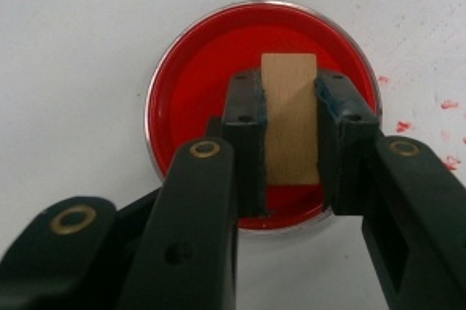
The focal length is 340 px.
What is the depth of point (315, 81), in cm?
10.1
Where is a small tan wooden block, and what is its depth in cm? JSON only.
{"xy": [288, 70], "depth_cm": 10.1}
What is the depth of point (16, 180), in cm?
13.1
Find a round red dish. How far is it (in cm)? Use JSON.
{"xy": [254, 29], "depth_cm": 11.8}
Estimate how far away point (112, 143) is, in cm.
13.0
